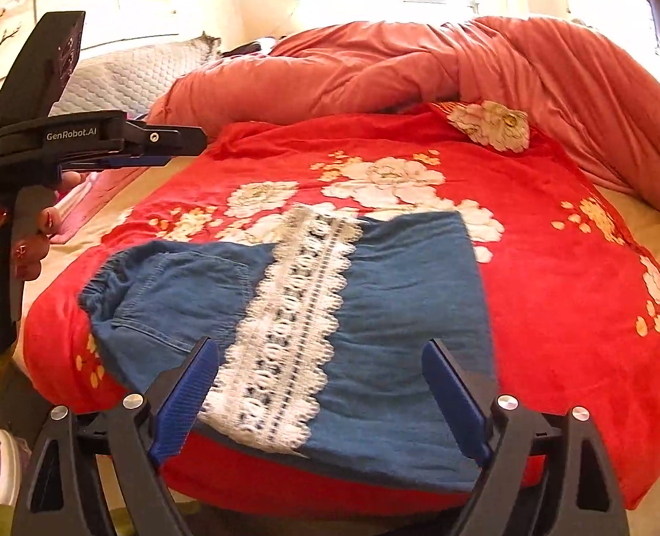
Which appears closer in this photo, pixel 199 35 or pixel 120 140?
pixel 120 140

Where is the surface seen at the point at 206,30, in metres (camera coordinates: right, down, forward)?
(-0.965, -1.886, 1.567)

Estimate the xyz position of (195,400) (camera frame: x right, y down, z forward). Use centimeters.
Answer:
(-4.7, 4.7, 8.6)

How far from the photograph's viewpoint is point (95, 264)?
12.85 inches

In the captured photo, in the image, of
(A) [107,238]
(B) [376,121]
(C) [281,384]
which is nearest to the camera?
(C) [281,384]

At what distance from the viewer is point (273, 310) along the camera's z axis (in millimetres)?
197

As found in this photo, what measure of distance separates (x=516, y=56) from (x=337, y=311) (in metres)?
0.652

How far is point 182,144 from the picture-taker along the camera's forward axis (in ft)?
0.481

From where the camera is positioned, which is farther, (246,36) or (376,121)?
(246,36)

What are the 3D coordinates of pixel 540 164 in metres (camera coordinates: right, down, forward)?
(0.356, -0.171, 0.370)

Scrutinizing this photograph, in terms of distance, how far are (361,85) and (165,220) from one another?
47.8cm

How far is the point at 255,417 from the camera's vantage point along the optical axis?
0.472ft

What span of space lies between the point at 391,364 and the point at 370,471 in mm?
66

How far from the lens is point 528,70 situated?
39.2 cm

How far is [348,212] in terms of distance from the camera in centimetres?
34.2

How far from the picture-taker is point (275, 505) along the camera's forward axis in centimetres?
14.7

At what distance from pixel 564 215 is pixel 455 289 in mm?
237

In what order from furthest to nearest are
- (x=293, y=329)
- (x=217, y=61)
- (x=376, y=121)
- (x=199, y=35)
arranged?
(x=199, y=35)
(x=217, y=61)
(x=376, y=121)
(x=293, y=329)

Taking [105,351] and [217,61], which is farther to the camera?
[217,61]

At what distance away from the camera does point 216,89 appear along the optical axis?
2.074 feet

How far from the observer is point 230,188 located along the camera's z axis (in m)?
0.451

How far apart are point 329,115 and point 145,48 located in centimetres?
141.9

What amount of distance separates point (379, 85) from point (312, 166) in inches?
10.00
